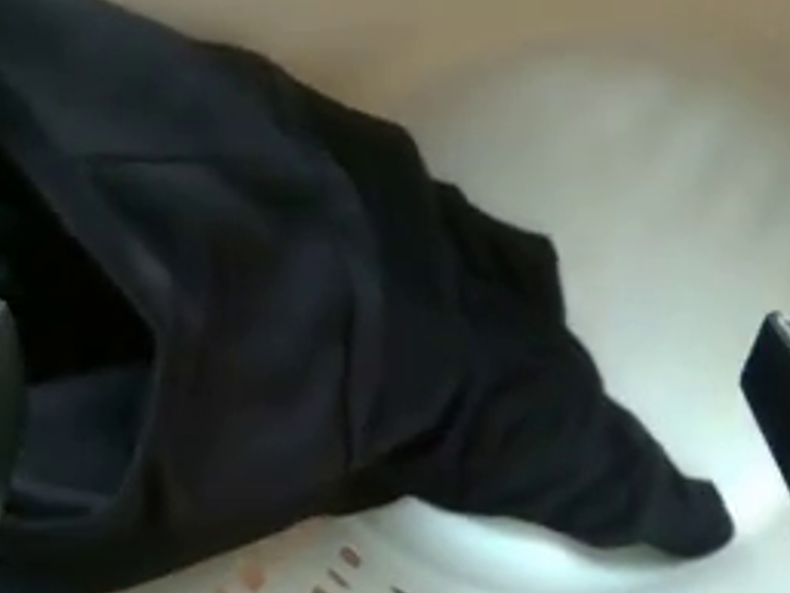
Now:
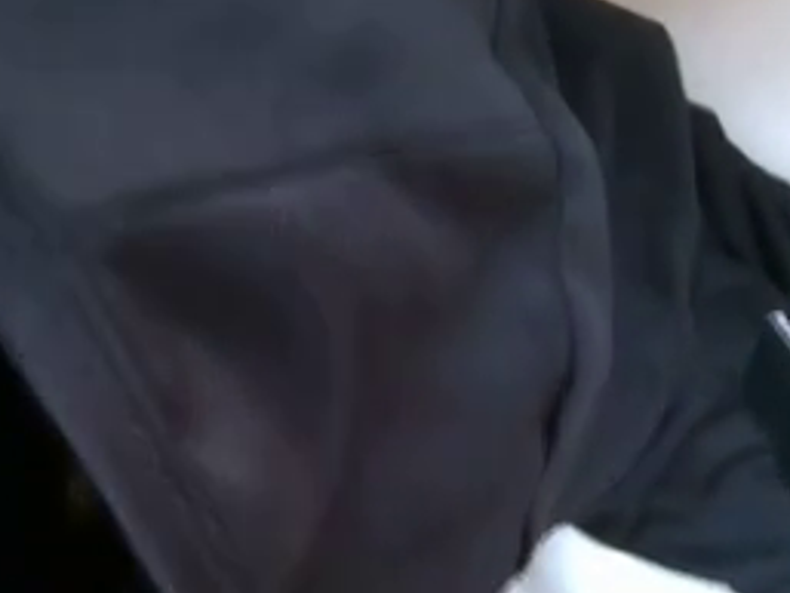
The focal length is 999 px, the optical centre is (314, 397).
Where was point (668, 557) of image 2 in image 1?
[488, 506]
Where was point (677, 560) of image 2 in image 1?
[495, 508]
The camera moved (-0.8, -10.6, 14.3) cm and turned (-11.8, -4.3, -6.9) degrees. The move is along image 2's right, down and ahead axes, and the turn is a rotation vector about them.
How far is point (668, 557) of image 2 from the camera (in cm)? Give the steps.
Match in image 1: (488, 506)
Lens distortion: small
With the camera's turn undone = (488, 506) rotated by (11.8, 4.3, 6.9) degrees = (564, 325)
Parallax in y = 325 - 557 = -232 px
Pixels from centre = 325 - 397 = -72 px
Depth = (focal length · move down - pixels from centre · move ahead) / parallax = (999 · (-10.6) - (-72) · 14.3) / (-232) = (-10589.4 - (-1029.6)) / (-232) = -9559.8 / (-232) = 41.2 cm
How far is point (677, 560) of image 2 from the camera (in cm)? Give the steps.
Match in image 1: (495, 508)
Lens distortion: small
With the camera's turn undone = (495, 508) rotated by (11.8, 4.3, 6.9) degrees = (570, 328)
Parallax in y = 328 - 560 = -232 px
Pixels from centre = 328 - 397 = -69 px
Depth = (focal length · move down - pixels from centre · move ahead) / parallax = (999 · (-10.6) - (-69) · 14.3) / (-232) = (-10589.4 - (-986.7)) / (-232) = -9602.7 / (-232) = 41.4 cm
